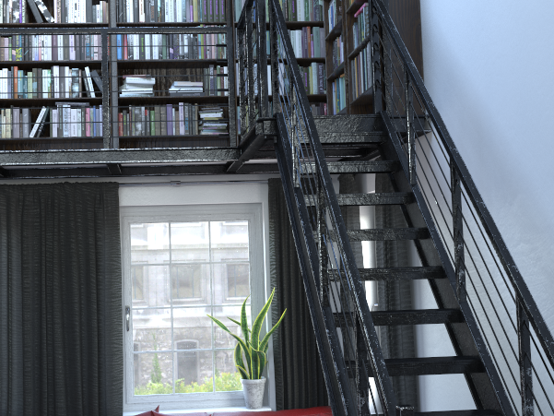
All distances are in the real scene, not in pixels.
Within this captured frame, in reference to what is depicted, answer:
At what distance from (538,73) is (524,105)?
17cm

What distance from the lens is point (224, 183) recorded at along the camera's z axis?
20.8 feet

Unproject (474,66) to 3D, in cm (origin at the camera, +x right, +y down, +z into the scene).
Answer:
(93, -67, 391)

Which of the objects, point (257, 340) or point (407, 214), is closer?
point (407, 214)

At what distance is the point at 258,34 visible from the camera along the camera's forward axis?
4.45 meters

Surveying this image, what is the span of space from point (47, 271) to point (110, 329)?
0.65 metres

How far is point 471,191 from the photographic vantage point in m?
3.21

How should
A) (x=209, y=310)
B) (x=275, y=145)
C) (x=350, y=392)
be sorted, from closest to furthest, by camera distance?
(x=350, y=392) → (x=275, y=145) → (x=209, y=310)

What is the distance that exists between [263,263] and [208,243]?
46 centimetres

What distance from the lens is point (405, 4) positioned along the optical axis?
463 cm

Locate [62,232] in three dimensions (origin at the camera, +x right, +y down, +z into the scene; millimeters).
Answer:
(-1637, 191, 6138)

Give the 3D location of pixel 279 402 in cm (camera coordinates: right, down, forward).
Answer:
(2, 149, 630)

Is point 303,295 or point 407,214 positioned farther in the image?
point 303,295

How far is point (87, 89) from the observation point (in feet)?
19.9

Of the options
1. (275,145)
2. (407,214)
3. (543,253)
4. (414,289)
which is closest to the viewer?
(543,253)

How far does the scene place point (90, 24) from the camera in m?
6.08

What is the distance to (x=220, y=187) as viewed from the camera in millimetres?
6424

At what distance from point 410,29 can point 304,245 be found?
63.8 inches

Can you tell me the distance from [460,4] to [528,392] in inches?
80.2

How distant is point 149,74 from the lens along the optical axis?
21.0ft

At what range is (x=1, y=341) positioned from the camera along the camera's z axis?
602cm

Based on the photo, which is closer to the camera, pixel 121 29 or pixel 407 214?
pixel 407 214

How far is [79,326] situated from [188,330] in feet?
2.86
